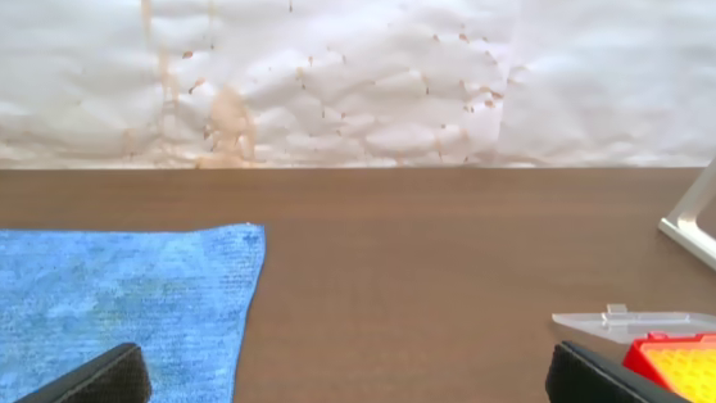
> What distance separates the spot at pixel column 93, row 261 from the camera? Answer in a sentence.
It's about 39.3 cm away.
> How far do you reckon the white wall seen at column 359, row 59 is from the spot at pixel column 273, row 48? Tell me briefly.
Straight line: 11.5 cm.
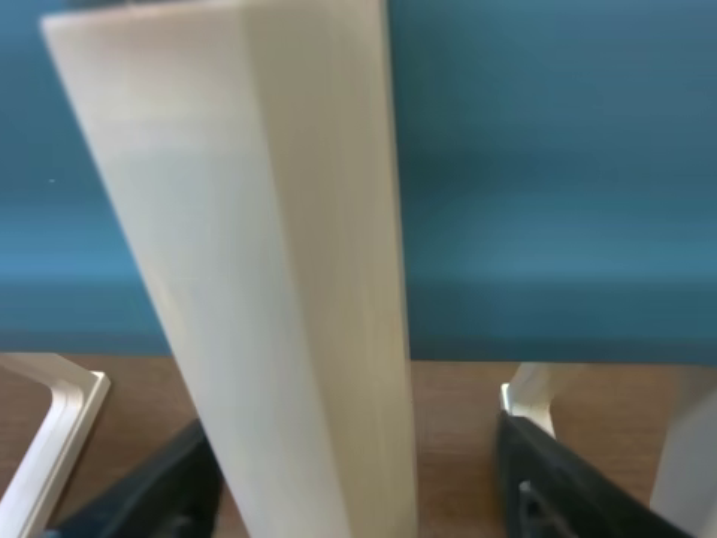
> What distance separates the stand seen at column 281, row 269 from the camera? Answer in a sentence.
It's about 5.3 cm away.
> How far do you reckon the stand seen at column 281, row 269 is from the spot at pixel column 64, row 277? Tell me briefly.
Straight line: 6.0 cm.
